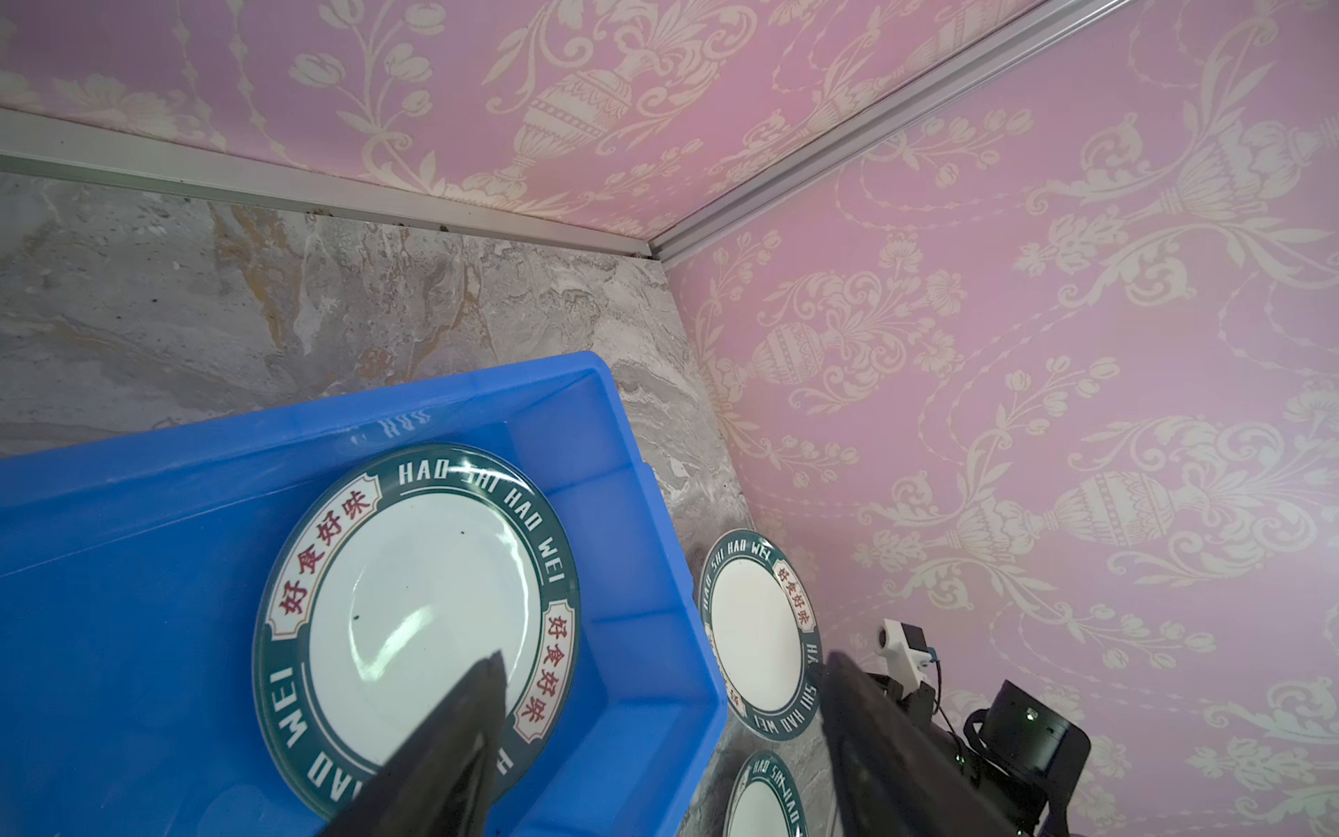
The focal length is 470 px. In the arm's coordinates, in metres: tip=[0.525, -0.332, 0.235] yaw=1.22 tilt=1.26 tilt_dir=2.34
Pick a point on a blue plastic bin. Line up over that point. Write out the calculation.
Blue plastic bin: at (146, 710)
Spot straight below the gripper: (284, 709)
Gap right in the image ≈ -0.037 m
Gap up in the image ≈ -0.001 m
Image right, in the arm's axes = (cos(yaw), sin(yaw)) = (cos(1.22), sin(1.22)) = (0.344, 0.939)
Image up, in the arm's axes = (-sin(yaw), cos(yaw)) = (-0.939, 0.344)
Move = gap right * image right + gap up * image up = -0.037 * (0.344, 0.939) + (-0.001) * (-0.939, 0.344) = (-0.012, -0.035) m
New position = tip + move = (0.525, -0.332) + (-0.012, -0.035) = (0.513, -0.367) m
Distance to move = sqrt((-0.012)^2 + (-0.035)^2) = 0.037 m
Lined up before moving (within 0.02 m)? 0.037 >= 0.02, so no
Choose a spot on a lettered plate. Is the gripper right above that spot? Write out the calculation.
Lettered plate: at (425, 573)
Spot straight below the gripper: (284, 709)
Gap right in the image ≈ 0.049 m
Gap up in the image ≈ 0.062 m
Image right, in the arm's axes = (cos(yaw), sin(yaw)) = (cos(1.22), sin(1.22)) = (0.344, 0.939)
Image up, in the arm's axes = (-sin(yaw), cos(yaw)) = (-0.939, 0.344)
Move = gap right * image right + gap up * image up = 0.049 * (0.344, 0.939) + 0.062 * (-0.939, 0.344) = (-0.041, 0.067) m
New position = tip + move = (0.525, -0.332) + (-0.041, 0.067) = (0.484, -0.265) m
Distance to move = sqrt((-0.041)^2 + 0.067^2) = 0.079 m
Lined up (within 0.02 m)? 0.079 >= 0.02, so no
